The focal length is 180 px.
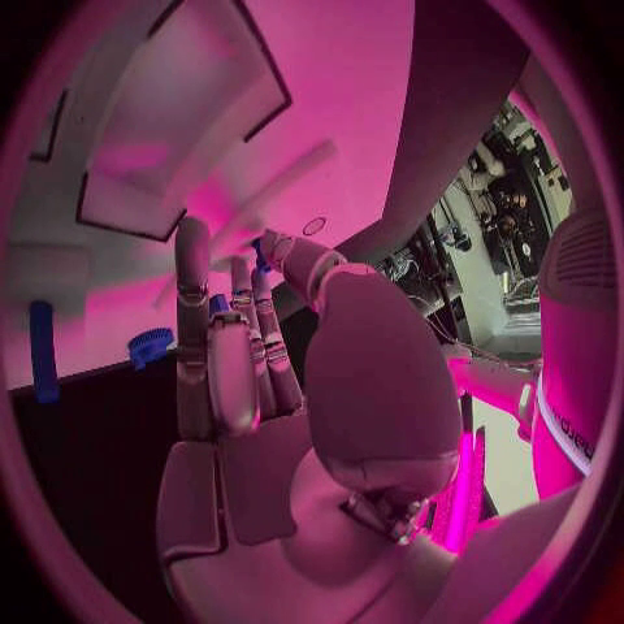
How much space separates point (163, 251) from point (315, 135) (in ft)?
0.336

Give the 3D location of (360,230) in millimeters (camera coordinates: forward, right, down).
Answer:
(232, 77, -92)

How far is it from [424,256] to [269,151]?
645 mm

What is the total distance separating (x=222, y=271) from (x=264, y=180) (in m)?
0.079

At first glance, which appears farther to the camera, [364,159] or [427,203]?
[427,203]

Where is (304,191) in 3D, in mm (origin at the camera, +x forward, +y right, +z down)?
(106, -1, -64)

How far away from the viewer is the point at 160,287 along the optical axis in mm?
109

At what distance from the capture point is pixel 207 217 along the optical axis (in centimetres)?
8.3

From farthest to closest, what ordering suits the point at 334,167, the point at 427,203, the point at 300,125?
the point at 427,203, the point at 334,167, the point at 300,125

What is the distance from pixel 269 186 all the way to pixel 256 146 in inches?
1.01

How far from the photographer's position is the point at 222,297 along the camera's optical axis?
171 millimetres

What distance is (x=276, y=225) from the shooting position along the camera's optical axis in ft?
0.397

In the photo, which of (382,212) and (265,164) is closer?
(265,164)

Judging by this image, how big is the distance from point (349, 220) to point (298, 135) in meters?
0.126

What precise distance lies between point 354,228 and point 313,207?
0.101m

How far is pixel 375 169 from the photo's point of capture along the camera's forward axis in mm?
117

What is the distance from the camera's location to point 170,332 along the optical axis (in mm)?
185

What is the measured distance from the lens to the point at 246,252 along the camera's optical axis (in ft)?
0.434

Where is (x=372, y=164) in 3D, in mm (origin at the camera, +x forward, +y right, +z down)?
(110, 50, -90)

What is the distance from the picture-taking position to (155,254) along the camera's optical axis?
8.0cm

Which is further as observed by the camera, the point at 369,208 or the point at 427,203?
the point at 427,203

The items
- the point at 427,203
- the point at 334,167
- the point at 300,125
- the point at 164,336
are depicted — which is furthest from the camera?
the point at 427,203

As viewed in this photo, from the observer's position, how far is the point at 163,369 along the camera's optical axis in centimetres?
28.7
